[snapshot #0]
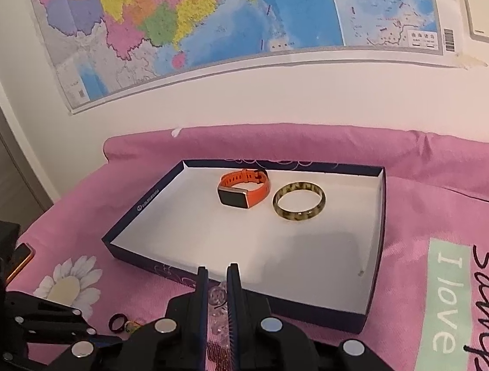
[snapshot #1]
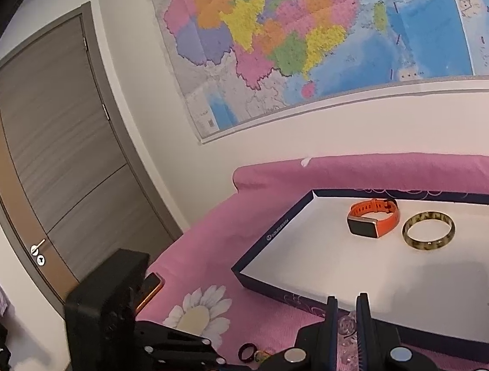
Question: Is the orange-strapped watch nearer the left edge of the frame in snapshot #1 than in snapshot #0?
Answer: no

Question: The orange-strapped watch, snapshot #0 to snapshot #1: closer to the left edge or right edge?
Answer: right edge

